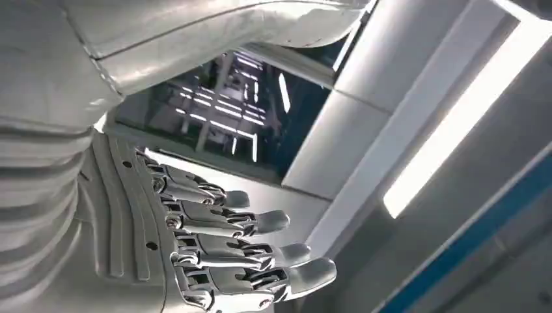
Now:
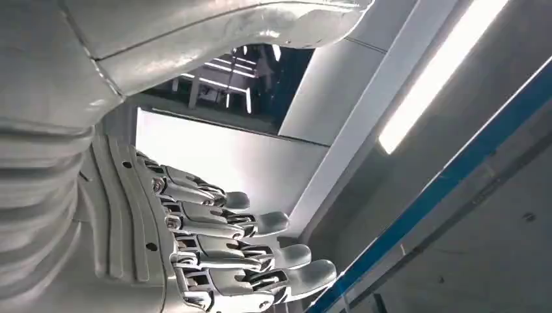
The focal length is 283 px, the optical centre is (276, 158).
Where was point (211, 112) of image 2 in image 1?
[217, 157]
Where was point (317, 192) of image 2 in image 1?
[316, 247]
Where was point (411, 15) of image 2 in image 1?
[416, 83]
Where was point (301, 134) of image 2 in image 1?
[304, 186]
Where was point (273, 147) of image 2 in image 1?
[274, 197]
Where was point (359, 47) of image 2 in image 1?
[365, 108]
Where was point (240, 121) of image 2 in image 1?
[244, 168]
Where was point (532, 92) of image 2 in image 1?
[540, 171]
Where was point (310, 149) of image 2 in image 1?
[311, 201]
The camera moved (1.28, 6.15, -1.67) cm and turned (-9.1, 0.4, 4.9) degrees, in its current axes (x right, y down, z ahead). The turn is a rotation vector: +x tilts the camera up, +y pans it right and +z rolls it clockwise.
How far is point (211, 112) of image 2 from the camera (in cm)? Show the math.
Match in image 1: (217, 157)
Lens distortion: small
Corrected for the turn = (217, 157) rotated by (9.1, -0.4, -4.9) degrees = (212, 117)
Parallax in y = 117 - 112 = 5 px, too small to triangulate
Depth by eye ≈ 338.6 cm
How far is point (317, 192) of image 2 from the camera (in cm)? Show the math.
Match in image 1: (316, 247)
Lens distortion: small
Corrected for the turn = (316, 247) rotated by (9.1, -0.4, -4.9) degrees = (318, 196)
Parallax in y = 196 - 192 = 4 px, too small to triangulate
Depth by eye ≈ 412.8 cm
